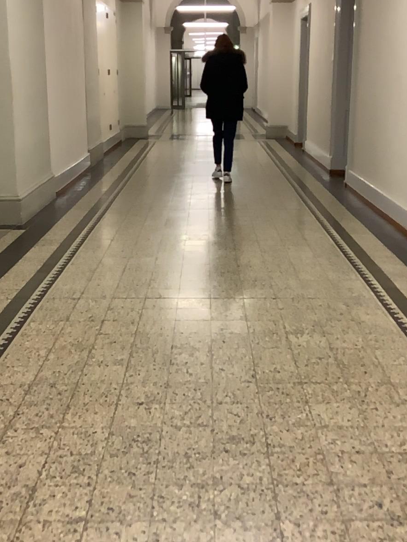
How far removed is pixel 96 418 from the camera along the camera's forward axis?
2.99 m

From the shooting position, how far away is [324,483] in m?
2.53

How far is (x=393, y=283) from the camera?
4713mm

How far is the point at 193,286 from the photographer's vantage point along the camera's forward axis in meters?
4.63

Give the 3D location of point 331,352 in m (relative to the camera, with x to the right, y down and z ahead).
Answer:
(0.63, 0.40, 3.64)

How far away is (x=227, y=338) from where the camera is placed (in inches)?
150

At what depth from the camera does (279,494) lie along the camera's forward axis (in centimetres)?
247

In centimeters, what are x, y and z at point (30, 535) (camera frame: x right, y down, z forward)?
(-52, 79, 228)

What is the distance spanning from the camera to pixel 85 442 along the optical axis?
281 cm

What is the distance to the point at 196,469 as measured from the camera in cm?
262

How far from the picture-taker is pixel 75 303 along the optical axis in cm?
431

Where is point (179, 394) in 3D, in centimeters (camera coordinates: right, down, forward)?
(-10, 52, 320)
